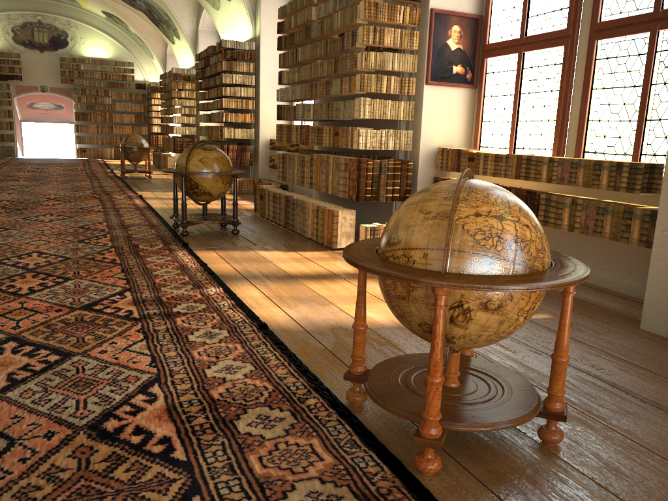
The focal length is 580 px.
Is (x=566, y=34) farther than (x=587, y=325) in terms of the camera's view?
Yes

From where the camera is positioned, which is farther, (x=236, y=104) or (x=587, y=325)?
(x=236, y=104)

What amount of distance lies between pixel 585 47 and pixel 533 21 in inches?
38.0

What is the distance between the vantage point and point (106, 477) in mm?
2641

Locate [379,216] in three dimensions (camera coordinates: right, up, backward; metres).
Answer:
(0.74, 0.74, -9.29)

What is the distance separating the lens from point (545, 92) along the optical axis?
23.7 feet

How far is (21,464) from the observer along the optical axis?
2717mm

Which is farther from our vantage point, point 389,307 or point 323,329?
point 323,329

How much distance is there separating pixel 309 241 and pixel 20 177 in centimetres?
1245

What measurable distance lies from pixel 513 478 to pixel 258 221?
8.29 metres

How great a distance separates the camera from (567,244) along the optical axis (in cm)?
706

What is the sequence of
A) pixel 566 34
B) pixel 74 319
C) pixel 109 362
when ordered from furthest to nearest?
1. pixel 566 34
2. pixel 74 319
3. pixel 109 362

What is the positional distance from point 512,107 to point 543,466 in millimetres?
5932

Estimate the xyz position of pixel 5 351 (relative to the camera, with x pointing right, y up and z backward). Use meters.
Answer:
(-2.29, -0.63, -4.04)

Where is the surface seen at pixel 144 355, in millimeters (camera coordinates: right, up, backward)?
(-1333, -660, -4069)

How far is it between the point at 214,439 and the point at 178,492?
1.50ft

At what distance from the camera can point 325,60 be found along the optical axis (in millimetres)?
9456

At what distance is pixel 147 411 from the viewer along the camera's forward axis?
3264mm

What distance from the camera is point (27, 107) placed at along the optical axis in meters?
29.6

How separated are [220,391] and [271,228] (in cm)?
643

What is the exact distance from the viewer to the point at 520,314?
282 cm

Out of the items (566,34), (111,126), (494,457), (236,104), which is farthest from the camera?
(111,126)

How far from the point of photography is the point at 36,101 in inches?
1151
